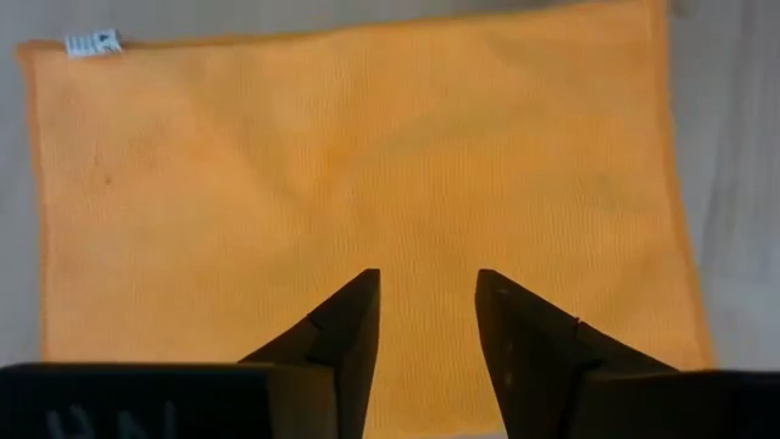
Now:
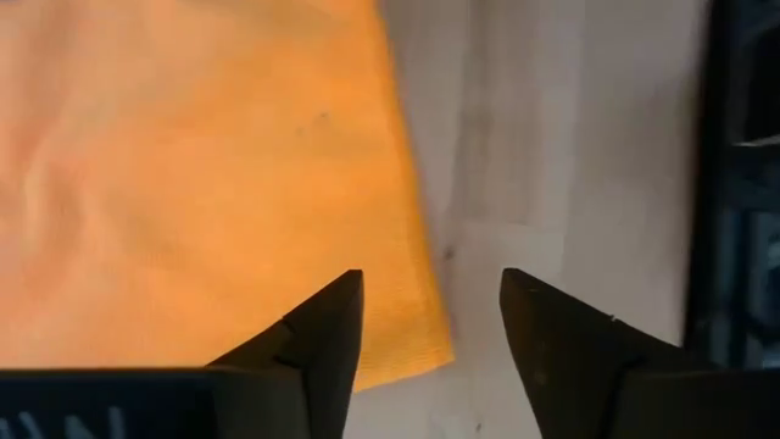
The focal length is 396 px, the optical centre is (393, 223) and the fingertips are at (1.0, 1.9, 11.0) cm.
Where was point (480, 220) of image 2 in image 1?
[724, 276]
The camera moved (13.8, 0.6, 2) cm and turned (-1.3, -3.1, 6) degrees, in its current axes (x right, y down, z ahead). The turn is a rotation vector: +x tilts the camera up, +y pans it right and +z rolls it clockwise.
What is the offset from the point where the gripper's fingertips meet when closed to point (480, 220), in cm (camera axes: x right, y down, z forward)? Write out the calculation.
In image 1: (724, 276)
Lens distortion: small
With the camera's turn undone = (724, 276) rotated by (1.3, 3.1, -6) degrees = (765, 232)
Shift in x = 765 - 480 = 285 px
Pixels from centre = 765 - 393 = 372 px
Depth = (focal length * move right - pixels from centre * move ahead) / shift = (396 * 13.8 - 372 * 2) / 285 = (5464.8 - 744) / 285 = 4720.8 / 285 = 16.6 cm
Right of the camera = (x - centre x) * depth / focal length = (480 - 393) * 16.6 / 396 = 3.6 cm
Down from the camera = (y - centre y) * depth / focal length = (220 - 223) * 16.6 / 396 = -0.1 cm
Offset = (right, down, depth) - fingertips = (3.6, -0.1, 16.6) - (1.0, 1.9, 11.0) = (2.6, -2.0, 5.6) cm
Would the fingertips close on that exact spot? no
